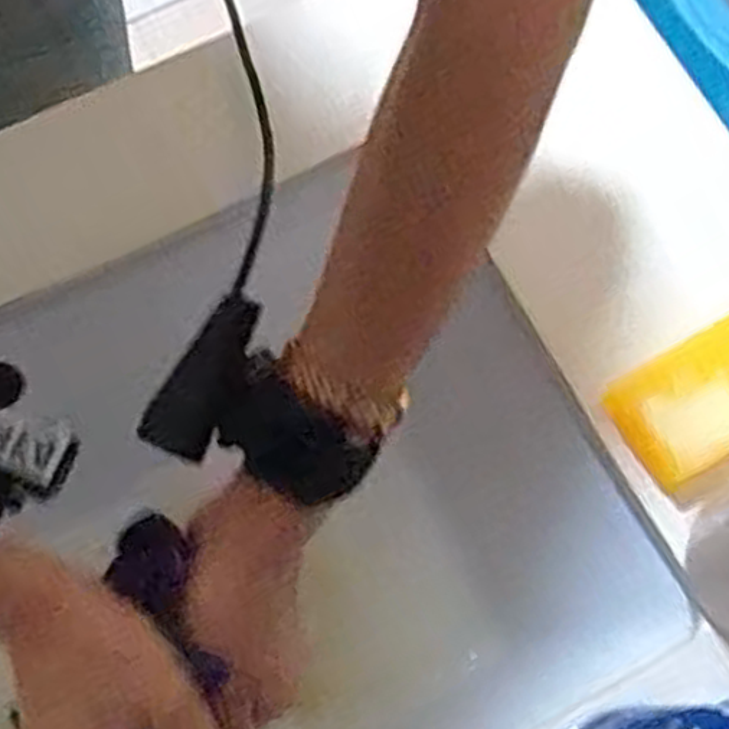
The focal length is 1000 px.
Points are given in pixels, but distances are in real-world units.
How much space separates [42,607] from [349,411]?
14.6cm

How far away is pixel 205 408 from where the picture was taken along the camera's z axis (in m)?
0.41

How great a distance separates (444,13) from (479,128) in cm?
3.9

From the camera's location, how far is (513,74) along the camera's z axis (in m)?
0.34

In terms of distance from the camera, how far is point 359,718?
55.3cm

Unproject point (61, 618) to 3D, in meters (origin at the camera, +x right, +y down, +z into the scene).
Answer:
(-0.119, 0.100, 0.387)

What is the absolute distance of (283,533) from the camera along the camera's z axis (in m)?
0.40

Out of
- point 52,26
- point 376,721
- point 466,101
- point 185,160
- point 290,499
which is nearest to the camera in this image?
point 466,101

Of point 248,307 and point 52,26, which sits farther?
point 52,26

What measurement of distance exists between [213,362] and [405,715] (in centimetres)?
25.6

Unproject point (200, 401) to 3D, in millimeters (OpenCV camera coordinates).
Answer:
(-66, 15, 406)

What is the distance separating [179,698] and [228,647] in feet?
0.09

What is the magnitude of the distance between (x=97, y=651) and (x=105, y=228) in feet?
1.66

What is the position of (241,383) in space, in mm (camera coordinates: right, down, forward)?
(-50, 8, 402)

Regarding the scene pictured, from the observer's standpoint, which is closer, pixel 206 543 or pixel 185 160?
pixel 206 543

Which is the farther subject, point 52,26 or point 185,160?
point 185,160

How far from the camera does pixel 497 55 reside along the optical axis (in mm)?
341

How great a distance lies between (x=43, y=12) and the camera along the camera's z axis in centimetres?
65.1

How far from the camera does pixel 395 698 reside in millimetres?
553

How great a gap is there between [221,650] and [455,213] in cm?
19.0

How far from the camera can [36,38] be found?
2.173 feet

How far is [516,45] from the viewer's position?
0.34 m

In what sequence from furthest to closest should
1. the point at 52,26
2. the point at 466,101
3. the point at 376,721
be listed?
the point at 52,26
the point at 376,721
the point at 466,101
